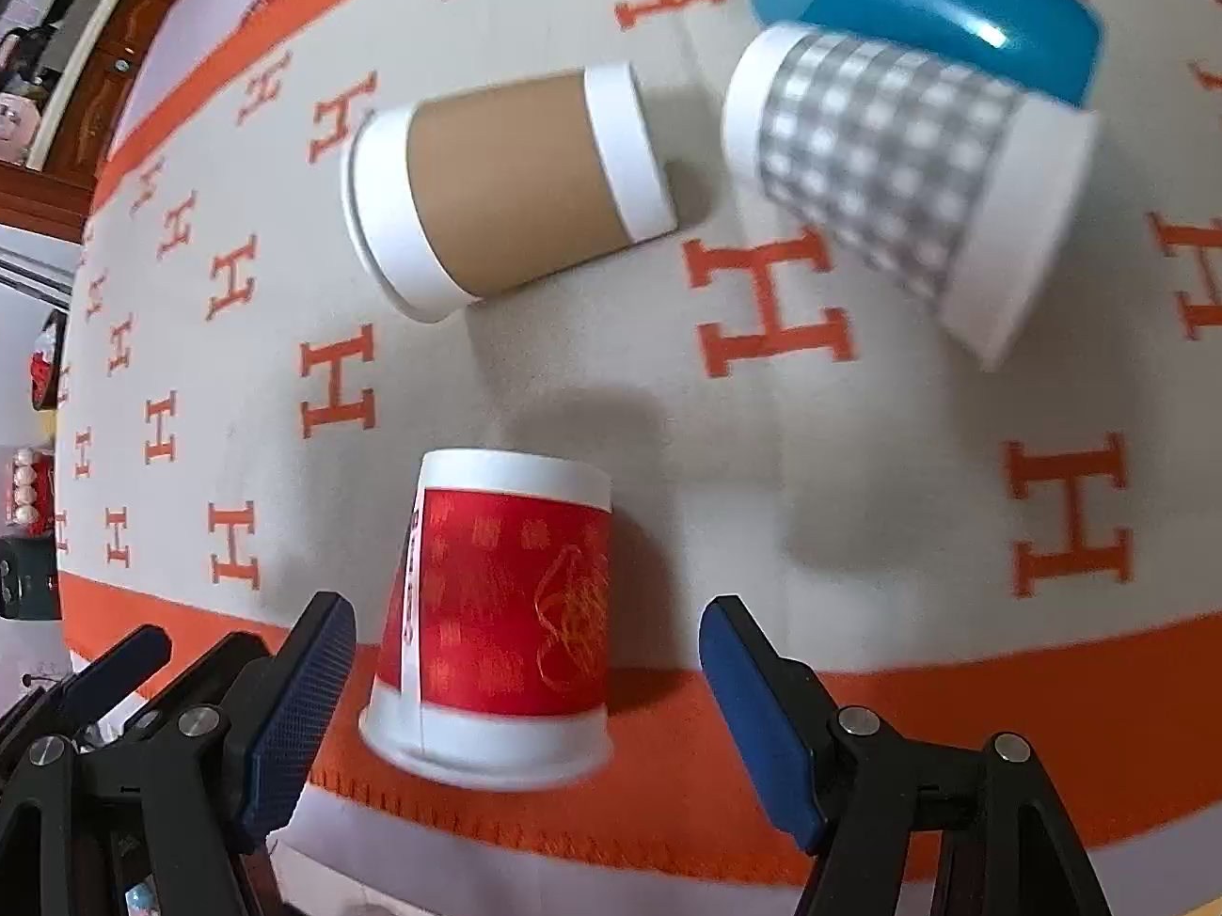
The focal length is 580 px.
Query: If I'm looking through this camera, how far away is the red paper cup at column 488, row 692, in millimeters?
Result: Looking through the camera, the red paper cup at column 488, row 692 is about 127 millimeters away.
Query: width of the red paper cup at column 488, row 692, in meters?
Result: The real-world width of the red paper cup at column 488, row 692 is close to 0.056 meters.
